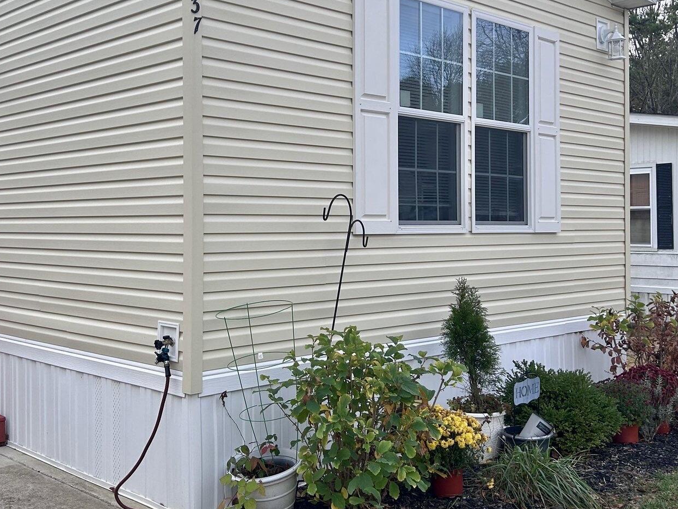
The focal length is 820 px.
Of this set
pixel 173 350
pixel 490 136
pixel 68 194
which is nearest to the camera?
pixel 173 350

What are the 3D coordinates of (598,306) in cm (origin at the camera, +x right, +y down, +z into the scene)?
(223, 44, 722)

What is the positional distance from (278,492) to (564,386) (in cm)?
230

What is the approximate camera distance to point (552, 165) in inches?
260

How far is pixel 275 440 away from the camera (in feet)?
14.9

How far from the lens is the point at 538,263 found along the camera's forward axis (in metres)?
6.51

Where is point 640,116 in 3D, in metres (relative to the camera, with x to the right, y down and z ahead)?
(4.23, -1.94, 11.67)

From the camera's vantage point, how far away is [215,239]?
420cm

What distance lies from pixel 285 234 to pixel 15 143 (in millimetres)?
2190

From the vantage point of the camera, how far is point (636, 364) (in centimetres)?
662

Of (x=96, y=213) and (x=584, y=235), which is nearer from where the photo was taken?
(x=96, y=213)

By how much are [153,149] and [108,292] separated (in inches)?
36.1

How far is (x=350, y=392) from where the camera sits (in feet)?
13.5

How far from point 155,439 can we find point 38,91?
2.44 metres

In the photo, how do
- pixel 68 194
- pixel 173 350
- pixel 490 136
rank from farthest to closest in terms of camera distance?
pixel 490 136 > pixel 68 194 > pixel 173 350

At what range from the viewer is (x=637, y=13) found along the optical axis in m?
20.0

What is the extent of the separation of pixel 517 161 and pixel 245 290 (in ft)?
9.42

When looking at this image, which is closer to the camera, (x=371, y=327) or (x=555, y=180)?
(x=371, y=327)

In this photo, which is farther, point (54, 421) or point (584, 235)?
point (584, 235)

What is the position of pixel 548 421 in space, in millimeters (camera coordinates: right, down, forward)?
(1343, 1066, 5382)

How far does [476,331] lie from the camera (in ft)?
17.3

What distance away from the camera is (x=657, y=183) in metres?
12.0

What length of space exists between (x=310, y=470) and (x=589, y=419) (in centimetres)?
221
